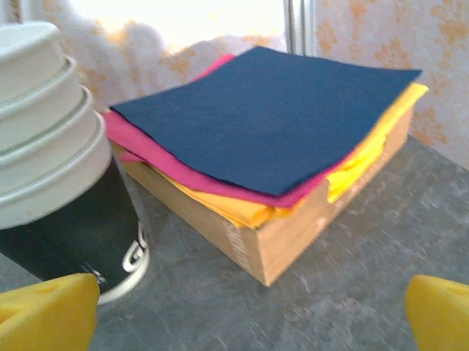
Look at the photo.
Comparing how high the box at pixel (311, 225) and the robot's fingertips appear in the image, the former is higher.
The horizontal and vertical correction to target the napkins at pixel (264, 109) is 10 millimetres to the right and 12 millimetres up.
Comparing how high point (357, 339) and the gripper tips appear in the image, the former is lower.
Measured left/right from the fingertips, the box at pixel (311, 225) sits 40 millimetres to the right.
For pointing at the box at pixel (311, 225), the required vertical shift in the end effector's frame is down.
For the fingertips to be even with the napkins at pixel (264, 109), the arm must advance 184 millimetres.
